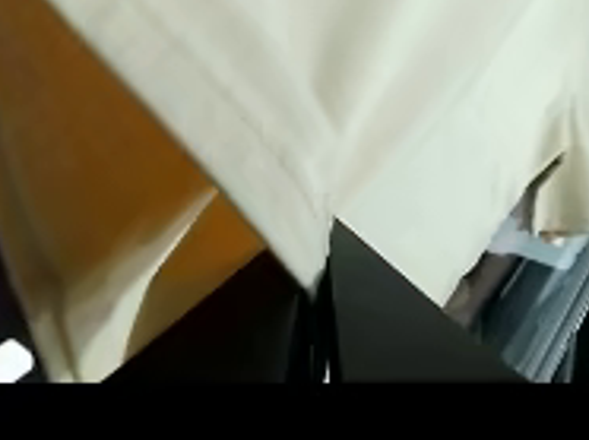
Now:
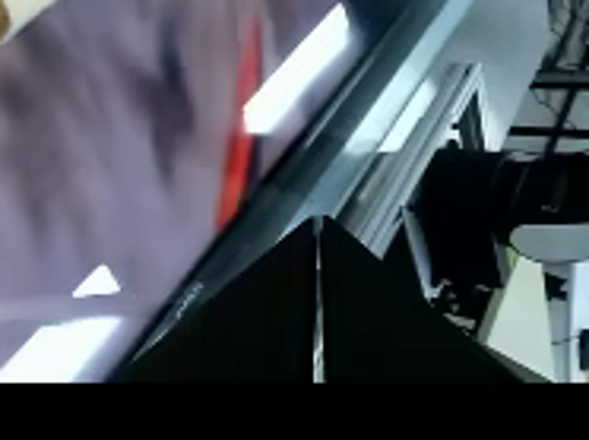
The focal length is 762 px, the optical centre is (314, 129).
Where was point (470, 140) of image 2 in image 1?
out of view
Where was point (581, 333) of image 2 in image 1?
out of view
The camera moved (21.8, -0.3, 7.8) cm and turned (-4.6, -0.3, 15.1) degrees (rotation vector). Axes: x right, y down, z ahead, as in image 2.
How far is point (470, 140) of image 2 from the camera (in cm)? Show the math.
Match in image 1: out of view, so can't triangulate
Depth by eye ≈ 88.0 cm
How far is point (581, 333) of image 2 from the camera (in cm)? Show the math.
Match in image 1: out of view, so can't triangulate
Depth by eye ≈ 170.4 cm
